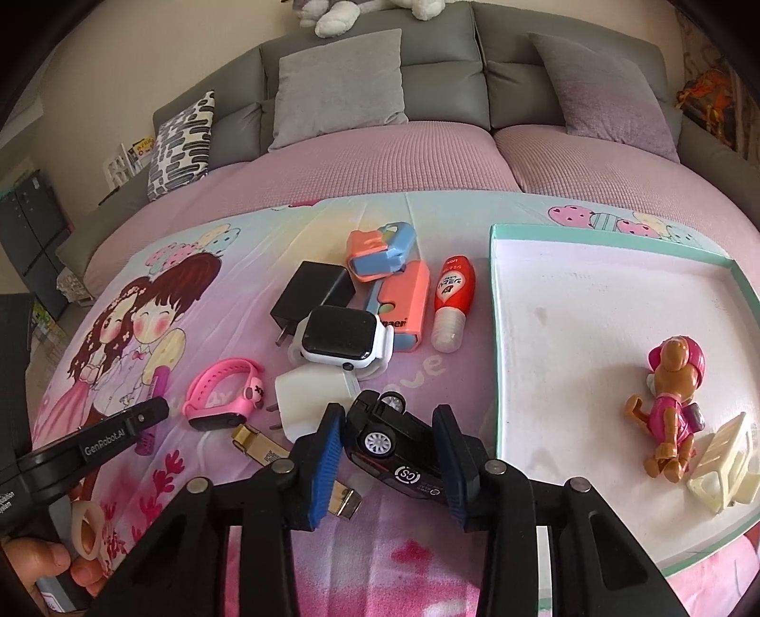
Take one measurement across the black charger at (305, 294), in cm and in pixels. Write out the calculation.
Real size ≈ 6.3 cm
Edges: (270, 316), (347, 270)
Apparent size = √((347 - 270)² + (316 - 270)²) = 90 px
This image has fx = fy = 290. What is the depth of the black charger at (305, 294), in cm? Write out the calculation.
Distance = focal length · real size / apparent size = 290 · 6.3 / 90 = 20.3 cm
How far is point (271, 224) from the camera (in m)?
0.33
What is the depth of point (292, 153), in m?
0.59
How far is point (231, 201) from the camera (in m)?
0.47
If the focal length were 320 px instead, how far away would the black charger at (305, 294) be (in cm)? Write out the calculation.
Distance = focal length · real size / apparent size = 320 · 6.3 / 90 = 22.4 cm
